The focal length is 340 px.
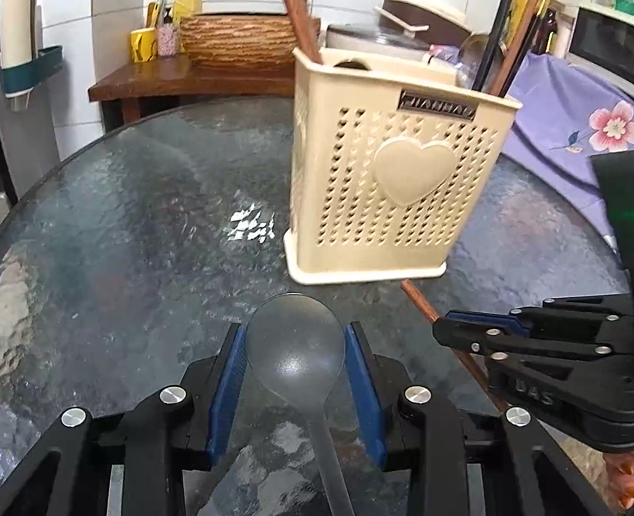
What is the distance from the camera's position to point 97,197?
0.30 meters

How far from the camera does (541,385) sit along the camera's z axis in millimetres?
101

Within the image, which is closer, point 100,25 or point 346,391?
point 346,391

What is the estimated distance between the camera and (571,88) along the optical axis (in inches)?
27.18

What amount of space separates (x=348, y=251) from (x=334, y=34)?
0.73 m

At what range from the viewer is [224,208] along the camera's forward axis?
0.31 metres

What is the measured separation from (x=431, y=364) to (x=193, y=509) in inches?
6.74

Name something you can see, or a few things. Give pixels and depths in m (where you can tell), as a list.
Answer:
- translucent grey plastic spoon (294,347): 0.117 m
- basket (387,180): 0.201 m
- round textured glass table (119,224)
- chopstick (419,305): 0.250 m

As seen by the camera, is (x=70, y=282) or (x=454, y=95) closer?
(x=454, y=95)

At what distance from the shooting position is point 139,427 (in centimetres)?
6.4

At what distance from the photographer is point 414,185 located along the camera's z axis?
207 millimetres

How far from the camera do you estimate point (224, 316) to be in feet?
0.74

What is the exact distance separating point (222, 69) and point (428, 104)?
28.86 inches

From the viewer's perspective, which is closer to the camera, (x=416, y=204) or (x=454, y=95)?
(x=454, y=95)

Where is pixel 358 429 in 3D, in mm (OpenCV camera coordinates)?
(25, 98, 178)

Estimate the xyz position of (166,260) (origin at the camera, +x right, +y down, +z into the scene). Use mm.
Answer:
(-120, 3, 255)

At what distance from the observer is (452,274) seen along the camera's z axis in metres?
0.28

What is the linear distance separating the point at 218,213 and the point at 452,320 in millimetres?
222
